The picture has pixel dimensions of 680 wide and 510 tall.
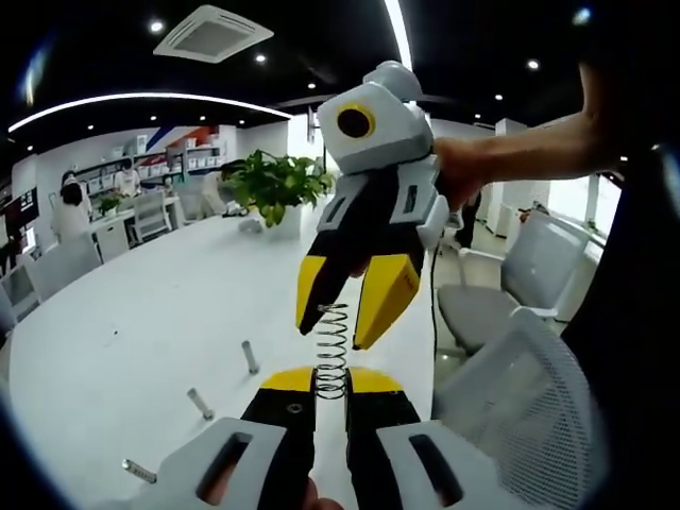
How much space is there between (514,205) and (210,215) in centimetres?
513.4

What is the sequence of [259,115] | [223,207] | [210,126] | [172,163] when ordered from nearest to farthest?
[223,207], [172,163], [210,126], [259,115]

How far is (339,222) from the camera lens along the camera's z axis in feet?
0.482

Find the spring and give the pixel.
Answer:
(332,356)

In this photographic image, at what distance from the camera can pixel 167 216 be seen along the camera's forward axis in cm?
236.1

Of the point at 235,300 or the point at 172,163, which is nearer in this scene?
the point at 235,300

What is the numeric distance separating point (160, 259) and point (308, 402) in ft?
2.772

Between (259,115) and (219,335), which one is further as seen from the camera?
(259,115)

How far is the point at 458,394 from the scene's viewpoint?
0.720 feet

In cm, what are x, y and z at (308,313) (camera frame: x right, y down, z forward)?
(-1.4, 2.6, 12.0)

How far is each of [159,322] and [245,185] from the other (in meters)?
0.523

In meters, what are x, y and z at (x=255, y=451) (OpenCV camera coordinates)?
(-0.023, 0.053, 0.045)

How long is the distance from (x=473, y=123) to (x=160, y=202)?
6.561 metres

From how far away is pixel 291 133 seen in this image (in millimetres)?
5548

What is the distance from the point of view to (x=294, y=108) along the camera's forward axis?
5.229 m

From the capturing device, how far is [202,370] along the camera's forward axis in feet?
0.904

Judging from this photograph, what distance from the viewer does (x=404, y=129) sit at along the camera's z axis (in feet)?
0.398

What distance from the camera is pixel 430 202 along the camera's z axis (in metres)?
0.115
